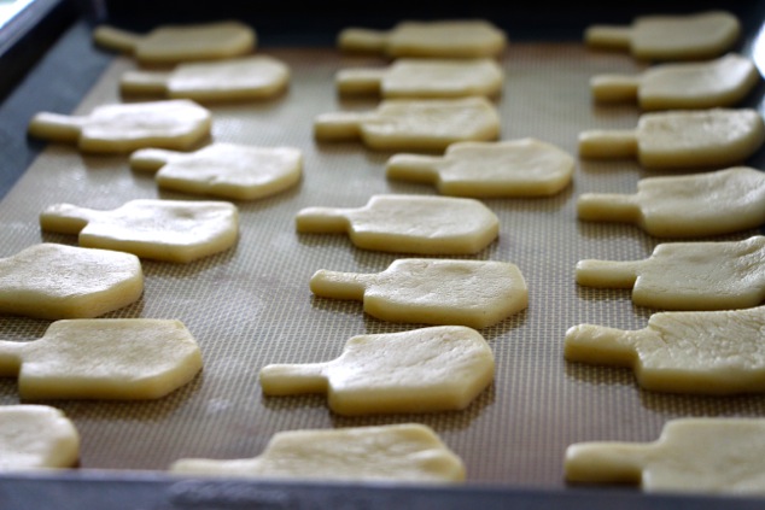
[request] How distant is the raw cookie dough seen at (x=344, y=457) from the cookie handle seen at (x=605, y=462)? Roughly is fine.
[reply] Roughly 0.07 meters in a straight line.
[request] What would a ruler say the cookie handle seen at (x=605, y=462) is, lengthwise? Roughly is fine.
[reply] That's around 0.02 meters.
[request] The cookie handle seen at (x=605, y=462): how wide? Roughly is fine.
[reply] 0.01 meters or so.
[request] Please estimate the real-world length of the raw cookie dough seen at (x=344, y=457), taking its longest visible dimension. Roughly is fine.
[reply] It's 0.08 meters long.
